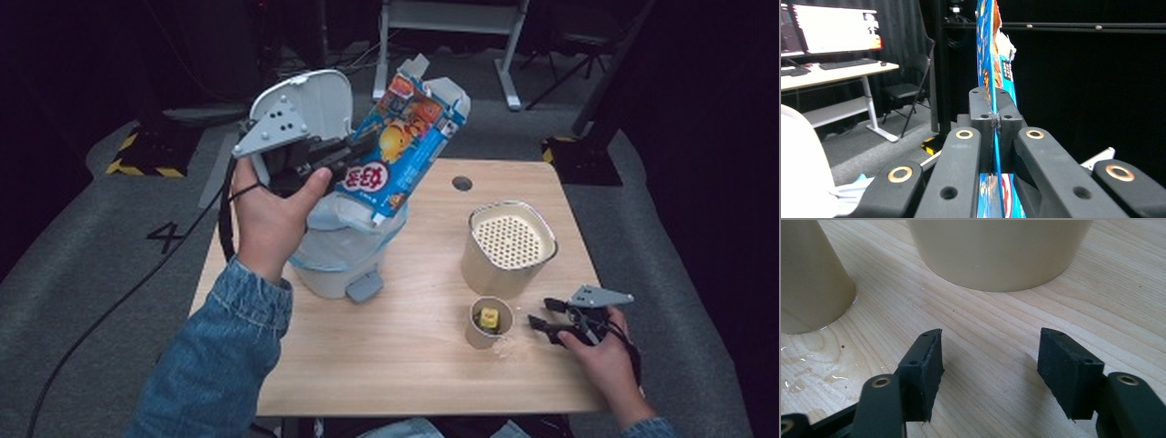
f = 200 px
Estimate the distance that separates point (904, 14) and point (1094, 78). (Unit: cm)
=> Approx. 219.0 centimetres.
Guess how far point (903, 118) is from the lens. (Unit: cm)
=> Approx. 239.7 centimetres.
Point (1037, 105): less than 60 centimetres from camera? (yes/no)
=> No.
Along the viewing direction, how far away is point (1092, 135)? (Unit: cm)
=> Approx. 100.0 centimetres.
Let me check the distance from point (871, 82) to point (1092, 135). (Unit: cm)
=> Approx. 213.6 centimetres.
What's the depth to point (1094, 54)? (Unit: cm)
=> Approx. 89.9 centimetres.
Find the distance between point (1094, 78) and the camera. (Unit: cm)
=> Approx. 92.6 centimetres.
Next, the distance between point (1094, 54) and point (1037, 105). (Unit: cm)
=> Approx. 38.9 centimetres.
